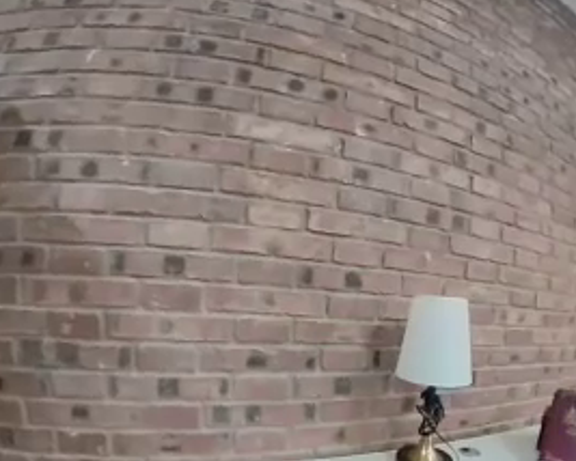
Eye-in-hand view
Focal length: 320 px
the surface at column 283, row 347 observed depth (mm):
635
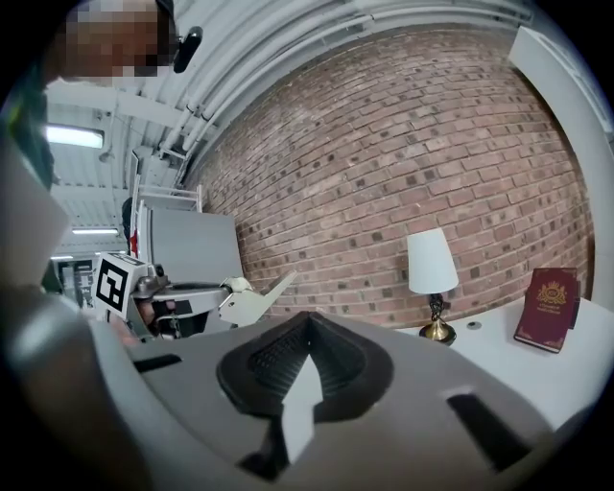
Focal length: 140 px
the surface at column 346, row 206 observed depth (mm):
615
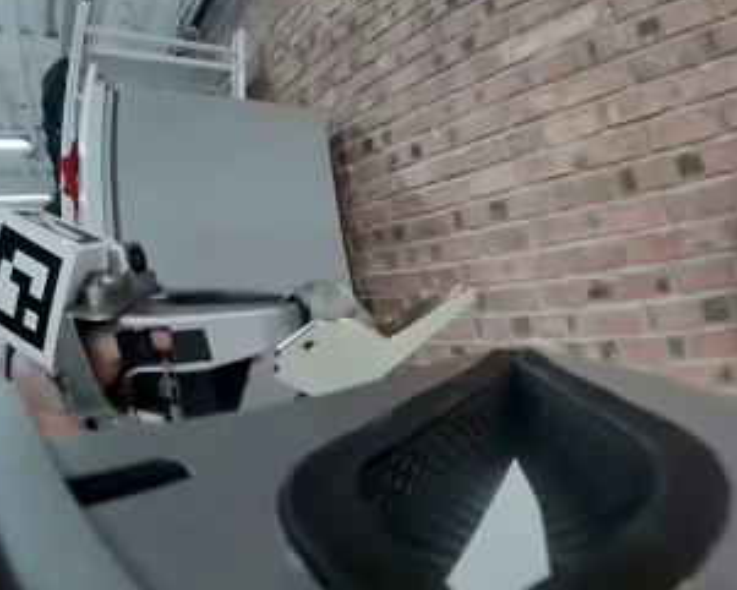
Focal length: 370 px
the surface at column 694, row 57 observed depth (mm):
313
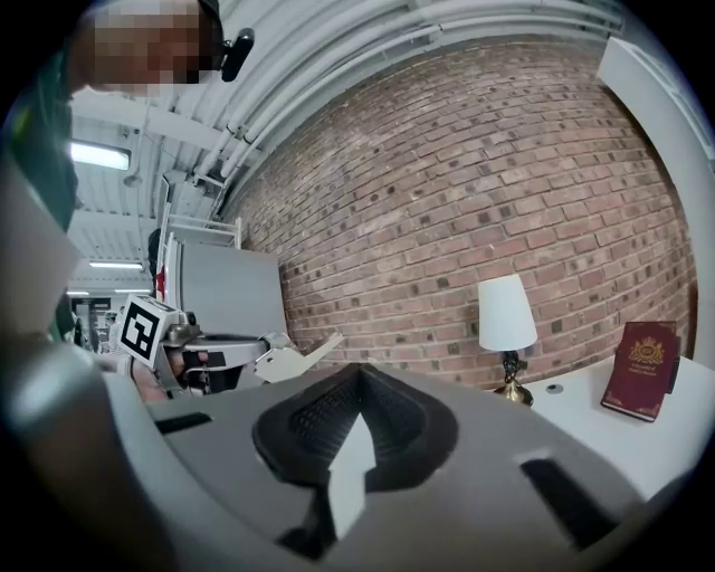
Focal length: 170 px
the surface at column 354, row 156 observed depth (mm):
745
